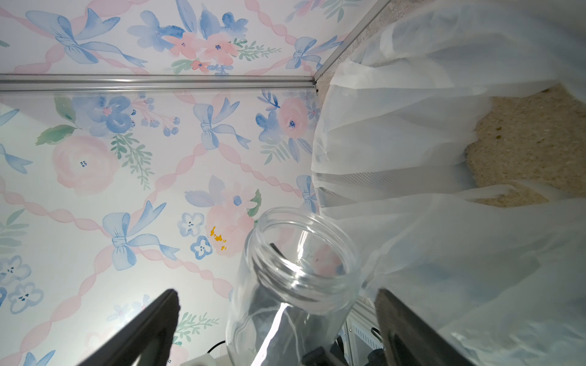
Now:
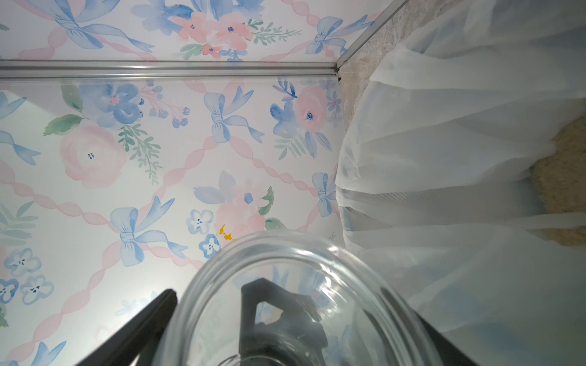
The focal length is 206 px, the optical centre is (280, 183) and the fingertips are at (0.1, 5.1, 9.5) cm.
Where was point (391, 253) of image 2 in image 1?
[357, 222]
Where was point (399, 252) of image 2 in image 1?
[363, 220]
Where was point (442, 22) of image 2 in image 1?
[368, 43]
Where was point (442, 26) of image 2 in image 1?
[368, 45]
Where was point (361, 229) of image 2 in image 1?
[333, 205]
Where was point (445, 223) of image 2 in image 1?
[398, 196]
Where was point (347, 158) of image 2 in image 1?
[318, 146]
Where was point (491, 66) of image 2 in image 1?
[406, 71]
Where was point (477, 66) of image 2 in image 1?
[397, 71]
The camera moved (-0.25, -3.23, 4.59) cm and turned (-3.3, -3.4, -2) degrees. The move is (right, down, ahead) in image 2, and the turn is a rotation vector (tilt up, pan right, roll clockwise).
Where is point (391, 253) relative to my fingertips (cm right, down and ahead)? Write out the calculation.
In image 1: (357, 222)
Lens distortion: small
Without the rotation = (357, 222) rotated by (3.3, 3.4, 2) degrees = (369, 214)
Parallax in y = 214 - 253 = -39 px
Pixels from centre = 214 - 183 = 31 px
Depth = (focal length * move down - pixels from centre * move ahead) / parallax = (206 * (-3.23) - 31 * 4.59) / (-39) = (-665.38 - 142.29) / (-39) = -807.67 / (-39) = 20.7 cm
Right of the camera: about 11.2 cm
Down from the camera: about 6.7 cm
Offset = (right, down, depth) - fingertips = (11.2, 6.7, 20.7) - (0.1, 5.1, 9.5) = (11.1, 1.6, 11.2) cm
Would the fingertips close on that exact spot? no
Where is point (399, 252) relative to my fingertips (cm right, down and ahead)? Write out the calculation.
In image 1: (363, 220)
Lens distortion: small
Without the rotation = (363, 220) rotated by (3.3, 3.4, 2) degrees = (376, 212)
Parallax in y = 212 - 252 = -40 px
Pixels from centre = 212 - 183 = 29 px
Depth = (focal length * move down - pixels from centre * move ahead) / parallax = (206 * (-3.23) - 29 * 4.59) / (-40) = (-665.38 - 133.11) / (-40) = -798.49 / (-40) = 20.0 cm
Right of the camera: about 11.7 cm
Down from the camera: about 6.3 cm
Offset = (right, down, depth) - fingertips = (11.7, 6.3, 20.0) - (0.1, 5.1, 9.5) = (11.6, 1.2, 10.5) cm
Would the fingertips close on that exact spot? no
